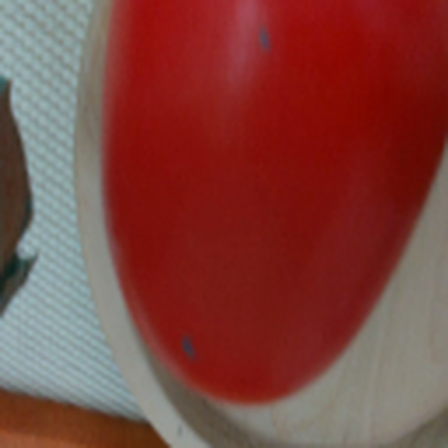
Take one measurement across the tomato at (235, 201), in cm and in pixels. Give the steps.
Real size ~ 4.0 cm
Edge pixels: (106, 201), (421, 201)
Size in the image = 421 - 106 = 315 px
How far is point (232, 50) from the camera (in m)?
0.044
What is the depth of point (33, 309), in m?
0.115
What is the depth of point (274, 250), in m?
0.050
